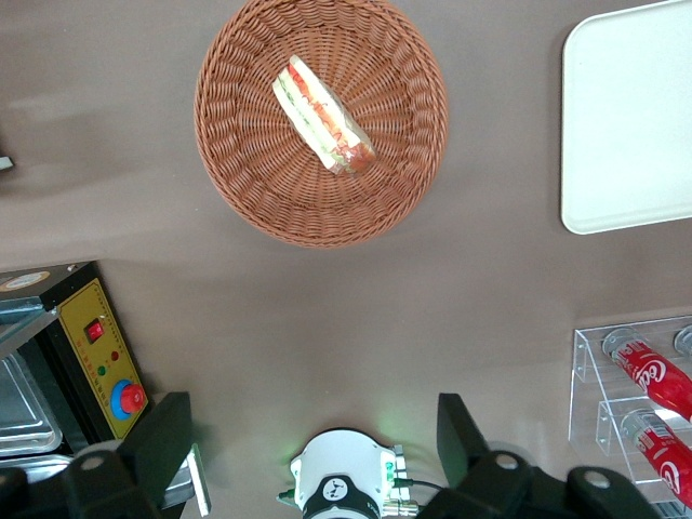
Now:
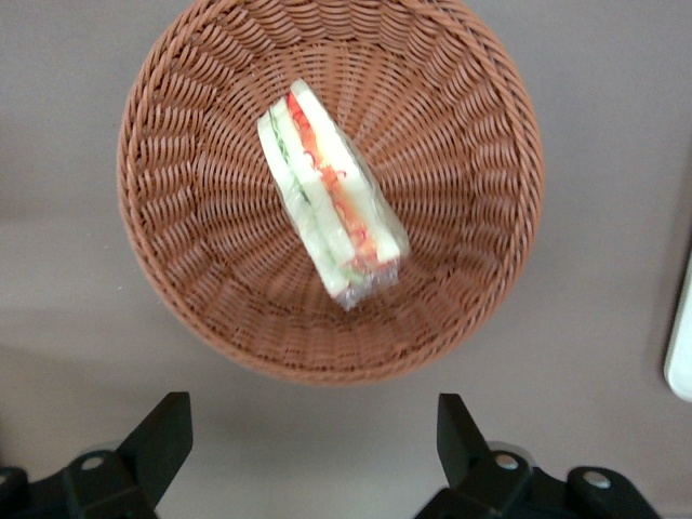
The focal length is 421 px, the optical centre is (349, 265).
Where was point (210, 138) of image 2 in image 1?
[244, 100]
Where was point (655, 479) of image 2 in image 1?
[571, 298]
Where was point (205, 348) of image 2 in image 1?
[256, 243]
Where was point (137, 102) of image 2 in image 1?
[203, 82]
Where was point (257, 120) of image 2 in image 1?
[272, 84]
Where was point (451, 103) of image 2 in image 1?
[388, 56]
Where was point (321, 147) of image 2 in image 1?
[311, 92]
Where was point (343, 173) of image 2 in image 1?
[325, 104]
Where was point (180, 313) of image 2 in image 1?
[240, 211]
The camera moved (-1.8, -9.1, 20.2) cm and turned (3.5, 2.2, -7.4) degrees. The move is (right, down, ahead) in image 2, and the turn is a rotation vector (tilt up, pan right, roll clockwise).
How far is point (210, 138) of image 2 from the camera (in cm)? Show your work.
In image 1: (244, 100)
Lens distortion: small
Without the rotation = (244, 100) rotated by (-3.5, -2.2, 7.4) degrees = (250, 115)
Parallax in x = 250 − 210 = 40 px
Pixels from centre = 250 − 349 = -99 px
Depth = (focal length × move right − pixels from centre × move ahead) ÷ parallax = (421 × (-1.8) − (-99) × 20.2) ÷ 40 = (-757.8 − (-1999.8)) ÷ 40 = 1242 ÷ 40 = 31.1 cm
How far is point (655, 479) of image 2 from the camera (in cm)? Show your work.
In image 1: (571, 298)
Lens distortion: small
Without the rotation = (571, 298) rotated by (-3.5, -2.2, 7.4) degrees = (545, 350)
Parallax in y = 350 − 479 = -129 px
Pixels from centre = 350 − 265 = 85 px
Depth = (focal length × move down − pixels from centre × move ahead) ÷ parallax = (421 × (-9.1) − 85 × 20.2) ÷ (-129) = (-3831.1 − 1717) ÷ (-129) = -5548.1 ÷ (-129) = 43.0 cm
